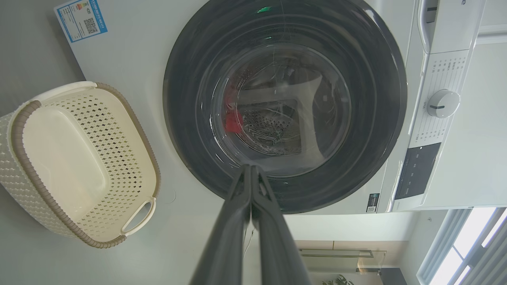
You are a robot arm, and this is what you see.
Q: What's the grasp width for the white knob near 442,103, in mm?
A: 50 millimetres.
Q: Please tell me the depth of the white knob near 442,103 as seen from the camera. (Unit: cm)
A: 32.8 centimetres.
